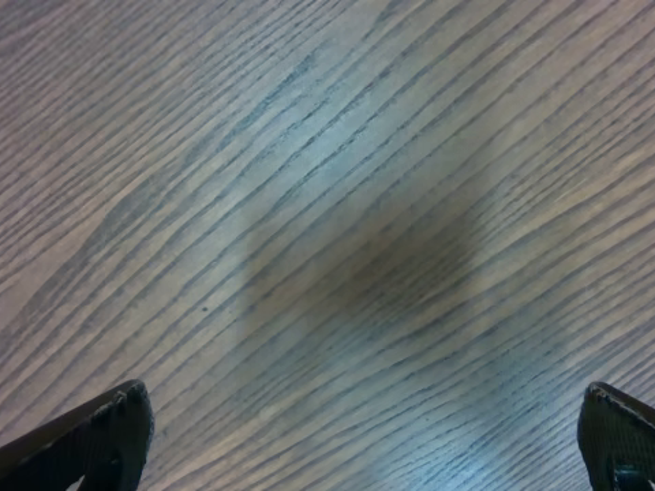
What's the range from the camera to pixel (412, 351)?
Roughly 207 millimeters.

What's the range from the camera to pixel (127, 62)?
Roughly 203 millimeters.

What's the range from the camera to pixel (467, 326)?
Roughly 204 millimeters.

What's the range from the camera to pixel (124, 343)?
Roughly 218 millimeters.

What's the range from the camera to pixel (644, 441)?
Roughly 69 millimeters.

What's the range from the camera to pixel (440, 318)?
Roughly 204 millimeters.

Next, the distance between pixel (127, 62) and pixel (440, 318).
Roughly 183 millimeters.

